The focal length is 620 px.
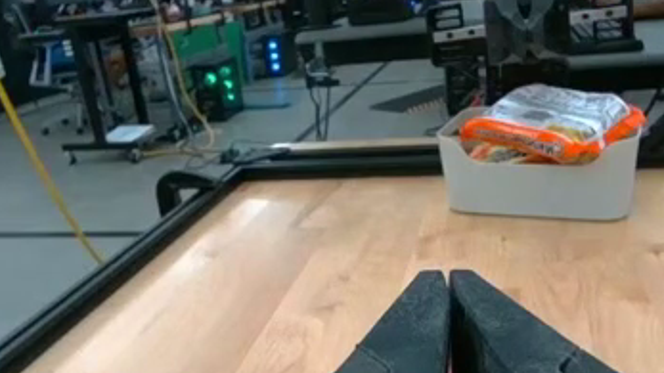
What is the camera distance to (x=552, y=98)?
0.599 meters

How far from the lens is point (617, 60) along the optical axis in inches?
39.17

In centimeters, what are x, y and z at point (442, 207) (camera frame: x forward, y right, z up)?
(65.0, 11.9, -2.2)

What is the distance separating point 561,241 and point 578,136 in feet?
0.312

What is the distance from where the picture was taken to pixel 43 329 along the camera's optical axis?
0.491 m

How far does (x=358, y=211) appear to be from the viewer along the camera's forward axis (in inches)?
26.41

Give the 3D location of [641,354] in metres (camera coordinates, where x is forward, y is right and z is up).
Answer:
(0.367, 0.194, -0.105)

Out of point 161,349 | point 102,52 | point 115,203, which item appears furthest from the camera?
point 102,52

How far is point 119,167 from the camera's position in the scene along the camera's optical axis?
4116mm

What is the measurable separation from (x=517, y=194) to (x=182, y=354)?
1.101 feet

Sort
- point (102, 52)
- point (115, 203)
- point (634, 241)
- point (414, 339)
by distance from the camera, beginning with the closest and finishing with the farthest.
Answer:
point (414, 339), point (634, 241), point (115, 203), point (102, 52)

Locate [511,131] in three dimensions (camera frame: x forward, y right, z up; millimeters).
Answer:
(566, 168, 52)

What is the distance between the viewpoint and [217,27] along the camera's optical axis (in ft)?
15.940

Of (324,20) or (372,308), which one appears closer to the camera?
(372,308)

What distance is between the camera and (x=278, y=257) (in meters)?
0.588

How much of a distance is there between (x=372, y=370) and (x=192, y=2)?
16.811 ft

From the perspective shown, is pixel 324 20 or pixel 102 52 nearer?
pixel 324 20

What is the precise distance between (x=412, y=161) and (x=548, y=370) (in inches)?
27.47

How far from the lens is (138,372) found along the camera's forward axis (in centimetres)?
43.5

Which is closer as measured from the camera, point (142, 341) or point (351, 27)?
point (142, 341)

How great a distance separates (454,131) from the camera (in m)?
0.652

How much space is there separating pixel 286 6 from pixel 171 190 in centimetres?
472.7

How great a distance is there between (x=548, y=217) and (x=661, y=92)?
553 millimetres
